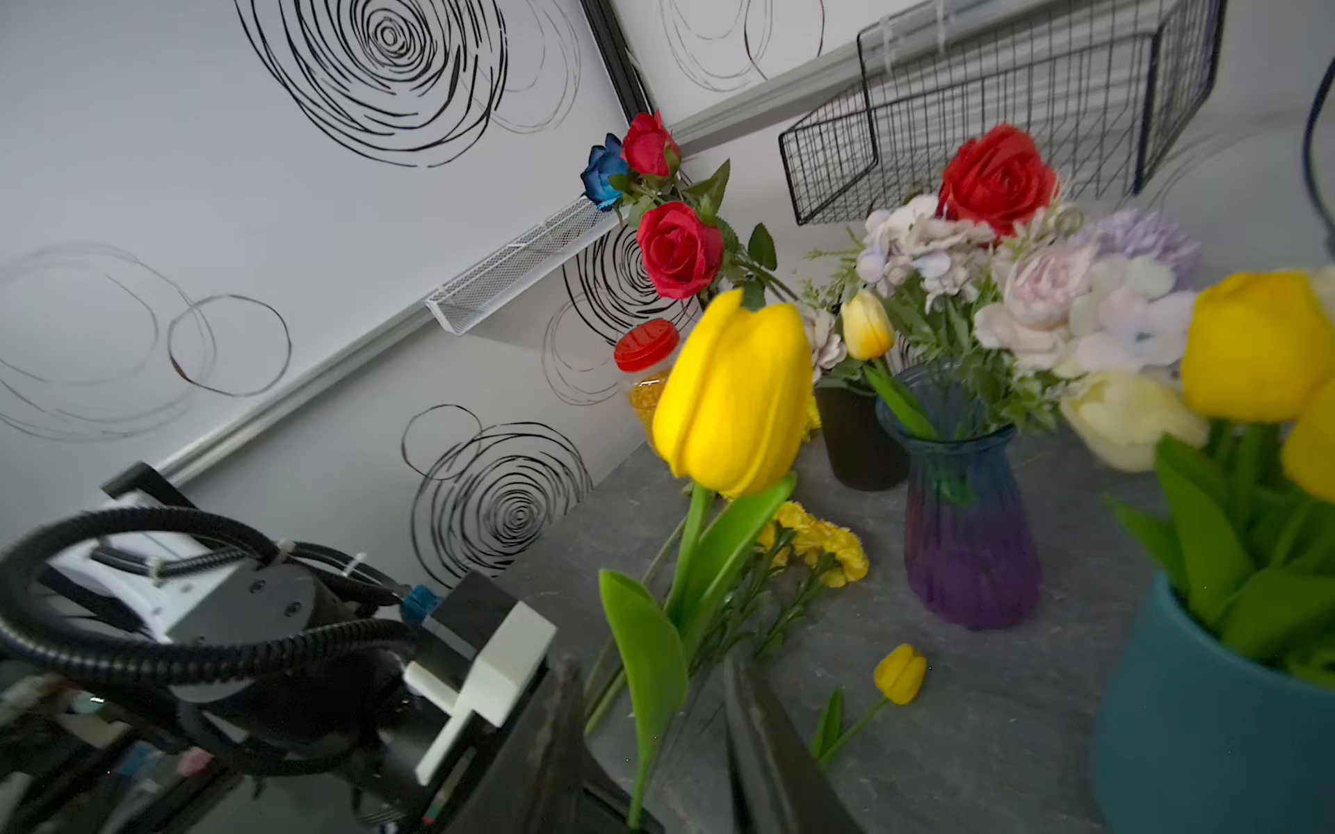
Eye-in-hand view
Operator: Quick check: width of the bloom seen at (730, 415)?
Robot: 32mm.
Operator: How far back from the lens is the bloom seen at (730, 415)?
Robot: 103mm.
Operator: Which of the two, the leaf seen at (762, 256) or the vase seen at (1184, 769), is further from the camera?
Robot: The leaf.
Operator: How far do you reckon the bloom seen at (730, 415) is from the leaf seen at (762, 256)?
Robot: 349mm.
